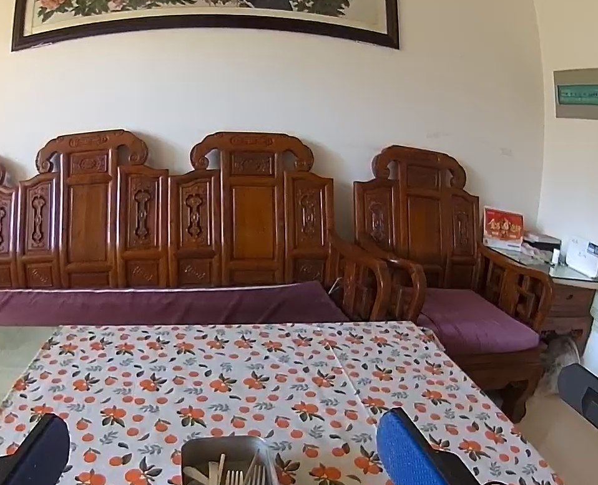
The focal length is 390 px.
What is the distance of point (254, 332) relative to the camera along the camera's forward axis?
0.934m

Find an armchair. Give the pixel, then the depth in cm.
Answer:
(456, 282), 180.2 cm

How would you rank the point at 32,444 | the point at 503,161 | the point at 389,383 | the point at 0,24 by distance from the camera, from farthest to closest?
1. the point at 503,161
2. the point at 0,24
3. the point at 389,383
4. the point at 32,444

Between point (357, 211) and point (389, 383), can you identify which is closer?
point (389, 383)

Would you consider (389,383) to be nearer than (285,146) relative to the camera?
Yes

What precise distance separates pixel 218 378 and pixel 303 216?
3.388 ft

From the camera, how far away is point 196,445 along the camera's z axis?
465 mm

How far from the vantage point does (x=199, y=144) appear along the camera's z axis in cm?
155.3

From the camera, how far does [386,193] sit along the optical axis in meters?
1.746

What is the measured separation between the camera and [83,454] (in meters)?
0.450

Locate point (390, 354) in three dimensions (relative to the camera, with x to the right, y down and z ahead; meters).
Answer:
(0.226, 0.259, 0.879)

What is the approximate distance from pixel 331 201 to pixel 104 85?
1126mm

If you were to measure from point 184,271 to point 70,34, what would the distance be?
1243 mm

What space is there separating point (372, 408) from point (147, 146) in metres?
1.384

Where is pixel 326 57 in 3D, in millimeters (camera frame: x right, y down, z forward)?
(158, -860, 1633)

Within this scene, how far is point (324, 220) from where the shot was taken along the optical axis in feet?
5.500

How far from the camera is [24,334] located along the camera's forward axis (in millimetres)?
779

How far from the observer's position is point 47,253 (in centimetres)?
140.7
